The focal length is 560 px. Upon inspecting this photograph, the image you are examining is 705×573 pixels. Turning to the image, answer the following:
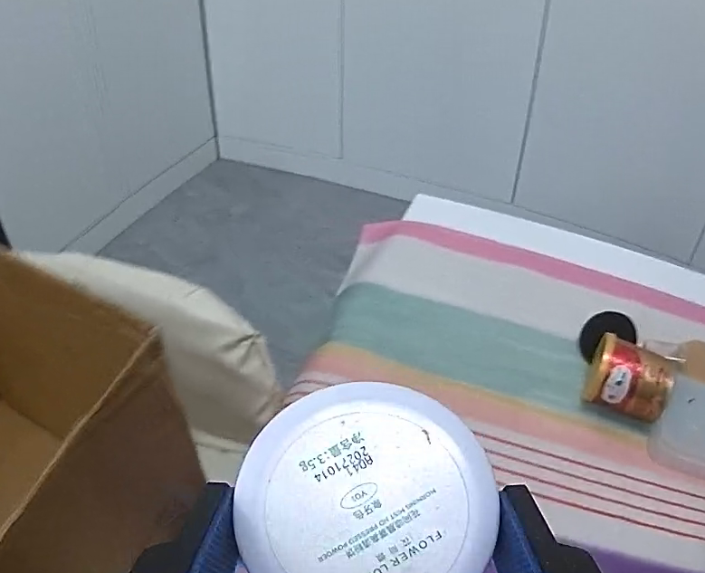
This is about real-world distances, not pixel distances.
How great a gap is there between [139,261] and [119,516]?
3.764ft

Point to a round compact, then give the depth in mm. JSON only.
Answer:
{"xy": [363, 510], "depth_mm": 104}

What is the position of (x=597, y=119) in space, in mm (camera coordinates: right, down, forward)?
(530, -378, 1098)

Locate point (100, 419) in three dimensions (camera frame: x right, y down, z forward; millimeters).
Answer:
(-101, 51, 202)

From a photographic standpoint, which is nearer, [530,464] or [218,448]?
[530,464]

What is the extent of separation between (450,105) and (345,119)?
28.9 centimetres

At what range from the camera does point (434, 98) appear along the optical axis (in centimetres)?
125.6

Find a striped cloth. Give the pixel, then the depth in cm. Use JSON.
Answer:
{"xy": [547, 324], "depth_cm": 47.9}

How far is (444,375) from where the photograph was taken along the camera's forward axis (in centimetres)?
43.2

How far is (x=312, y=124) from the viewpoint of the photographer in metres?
1.45

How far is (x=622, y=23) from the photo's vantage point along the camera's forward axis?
945 mm

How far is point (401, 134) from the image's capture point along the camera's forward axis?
1.36 m

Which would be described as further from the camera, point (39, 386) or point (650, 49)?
point (650, 49)

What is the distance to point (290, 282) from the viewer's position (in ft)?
4.02

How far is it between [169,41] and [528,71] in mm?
890

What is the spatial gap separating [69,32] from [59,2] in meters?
0.08

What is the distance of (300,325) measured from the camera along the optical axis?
3.702ft

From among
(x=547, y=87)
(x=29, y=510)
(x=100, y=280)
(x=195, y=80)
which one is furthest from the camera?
(x=195, y=80)

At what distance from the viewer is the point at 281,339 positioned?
109.8cm
